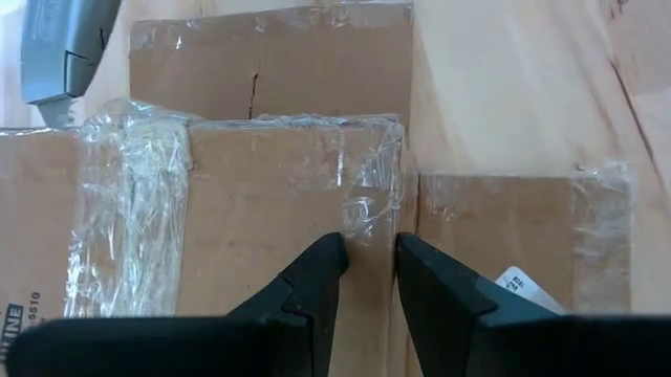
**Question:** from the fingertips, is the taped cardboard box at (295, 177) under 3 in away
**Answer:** yes

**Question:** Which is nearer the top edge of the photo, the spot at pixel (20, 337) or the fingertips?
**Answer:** the fingertips

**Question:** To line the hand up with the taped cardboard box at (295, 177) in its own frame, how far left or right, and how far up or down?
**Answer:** left by 1.0 in; up by 0.8 in

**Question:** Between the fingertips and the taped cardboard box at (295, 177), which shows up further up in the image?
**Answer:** the taped cardboard box at (295, 177)

